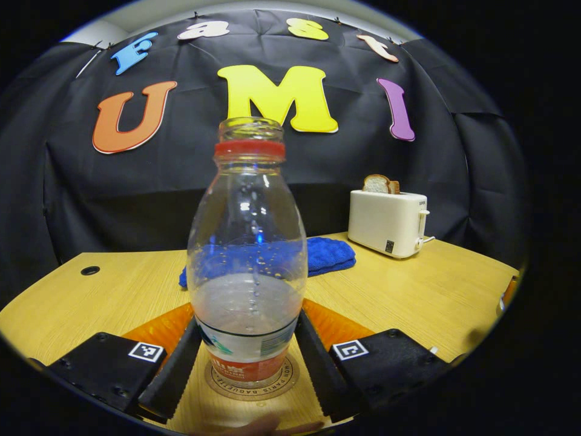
Input: Camera distance of the spot at (256, 183), in millimeters? A rough figure will do. Number only.
Output: 82
Input: How far is the spot at (141, 301) from where the picture was taken, in millimeters? A rough figure will do. Number only.
Output: 196
Input: Camera distance of the spot at (143, 269), in millimeters? A rough figure will do. Number only.
Output: 298
Input: How far off is the spot at (141, 301) from the spot at (256, 183), in millimeters? A rough figure will do. Number only.
Output: 279
Input: Which of the spot at (328, 226) and the spot at (374, 218) is at the front, depth-wise?
Output: spot at (374, 218)
